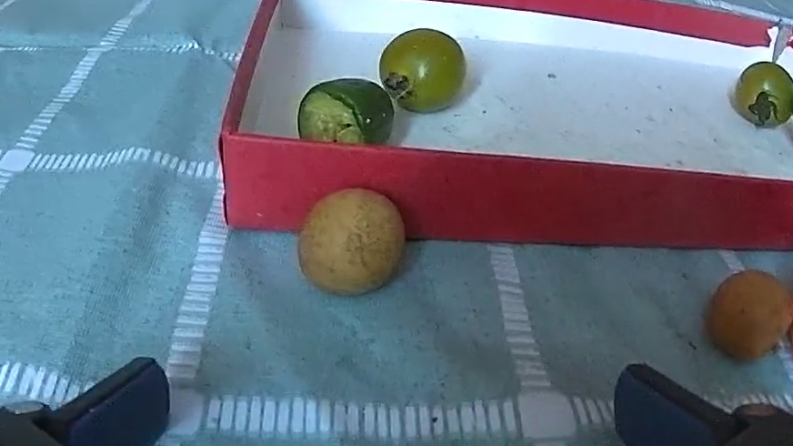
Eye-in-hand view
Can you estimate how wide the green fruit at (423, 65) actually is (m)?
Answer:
My estimate is 0.034 metres.
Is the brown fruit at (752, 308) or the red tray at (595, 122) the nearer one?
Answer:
It looks like the brown fruit is nearer.
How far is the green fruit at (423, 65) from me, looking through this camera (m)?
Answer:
Estimated at 0.261 metres.
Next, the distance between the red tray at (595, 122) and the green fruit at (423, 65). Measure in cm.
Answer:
They're about 8.7 centimetres apart.
